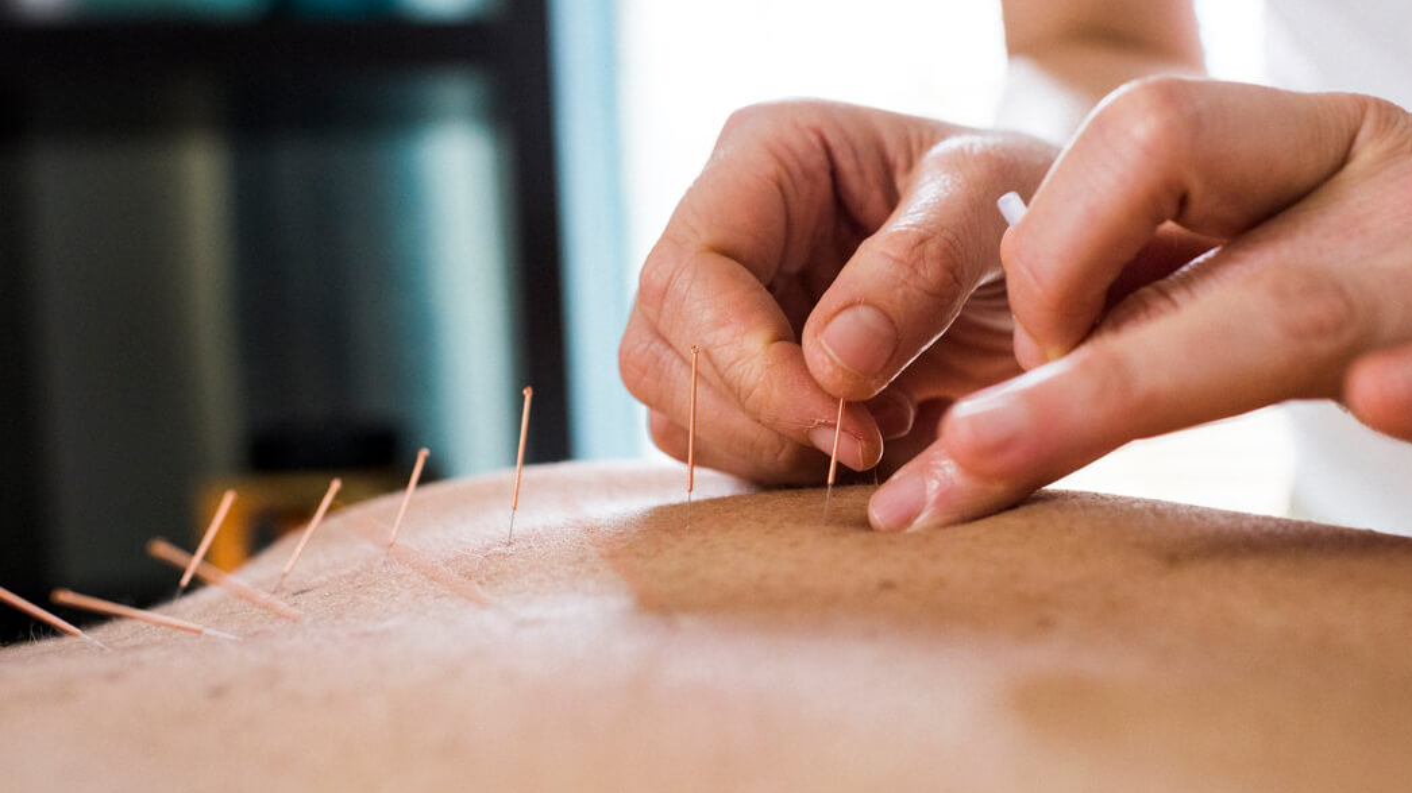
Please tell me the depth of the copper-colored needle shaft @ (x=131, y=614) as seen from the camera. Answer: About 13.9 inches.
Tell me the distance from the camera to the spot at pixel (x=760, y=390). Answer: About 18.1 inches.
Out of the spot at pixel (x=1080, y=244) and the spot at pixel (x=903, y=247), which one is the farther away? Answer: The spot at pixel (x=903, y=247).
